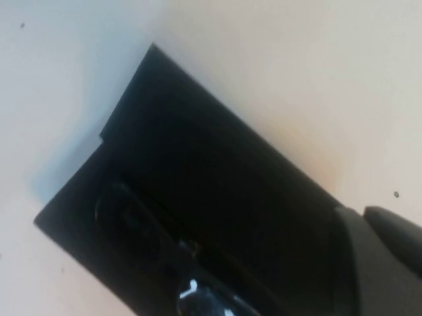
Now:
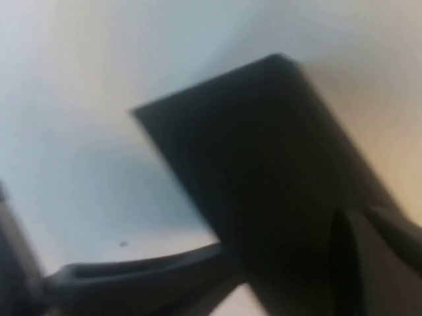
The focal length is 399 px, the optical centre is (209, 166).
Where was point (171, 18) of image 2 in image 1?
[70, 80]
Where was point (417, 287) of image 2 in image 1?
on the gripper
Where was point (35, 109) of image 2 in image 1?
out of view
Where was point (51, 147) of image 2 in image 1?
out of view
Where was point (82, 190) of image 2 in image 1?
out of view
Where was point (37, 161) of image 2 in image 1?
out of view
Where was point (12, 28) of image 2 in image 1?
out of view
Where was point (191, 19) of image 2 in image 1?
[86, 83]
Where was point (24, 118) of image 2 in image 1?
out of view
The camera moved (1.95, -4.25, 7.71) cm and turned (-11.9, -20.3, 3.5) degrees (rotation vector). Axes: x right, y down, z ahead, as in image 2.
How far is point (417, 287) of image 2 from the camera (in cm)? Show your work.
Match in image 1: it moves with the camera, so can't triangulate
Depth ≈ 7.0 cm
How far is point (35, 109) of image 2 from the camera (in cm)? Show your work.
Match in image 1: out of view, so can't triangulate
Depth ≈ 27.9 cm
